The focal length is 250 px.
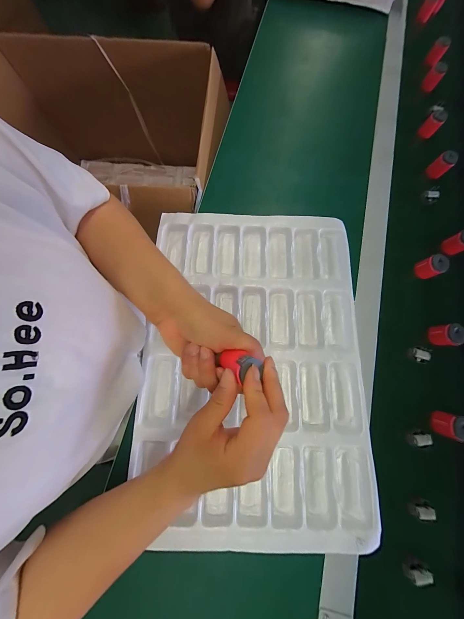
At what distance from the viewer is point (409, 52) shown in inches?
22.36

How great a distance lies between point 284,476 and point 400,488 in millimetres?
198

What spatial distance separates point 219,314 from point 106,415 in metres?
0.152

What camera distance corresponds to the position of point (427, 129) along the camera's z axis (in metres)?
0.454

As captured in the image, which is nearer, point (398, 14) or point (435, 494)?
point (435, 494)

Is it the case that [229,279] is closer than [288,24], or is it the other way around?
[229,279]

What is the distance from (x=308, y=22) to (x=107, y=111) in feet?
1.824

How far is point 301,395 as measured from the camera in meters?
0.370

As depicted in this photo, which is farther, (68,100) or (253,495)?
(68,100)

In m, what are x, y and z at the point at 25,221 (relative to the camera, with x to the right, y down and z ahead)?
(-0.164, -0.072, 0.189)

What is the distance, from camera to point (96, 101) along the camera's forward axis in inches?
23.58

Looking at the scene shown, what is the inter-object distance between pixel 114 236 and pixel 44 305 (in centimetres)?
13.5

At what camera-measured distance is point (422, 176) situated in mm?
452

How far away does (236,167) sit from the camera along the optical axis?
0.494m

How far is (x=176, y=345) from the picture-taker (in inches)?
10.54

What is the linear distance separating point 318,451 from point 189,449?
8.58 inches

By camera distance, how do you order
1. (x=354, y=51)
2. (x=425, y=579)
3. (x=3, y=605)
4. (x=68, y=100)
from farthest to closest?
(x=68, y=100) → (x=354, y=51) → (x=425, y=579) → (x=3, y=605)

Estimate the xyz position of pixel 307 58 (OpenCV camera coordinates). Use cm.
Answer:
(17.2, -57.2, 49.2)

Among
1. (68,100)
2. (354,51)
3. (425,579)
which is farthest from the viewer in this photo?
(68,100)

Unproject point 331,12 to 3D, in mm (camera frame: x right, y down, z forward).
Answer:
(238, -708, 502)

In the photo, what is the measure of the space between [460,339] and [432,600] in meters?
0.363

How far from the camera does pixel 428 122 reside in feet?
1.454

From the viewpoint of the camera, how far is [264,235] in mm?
406
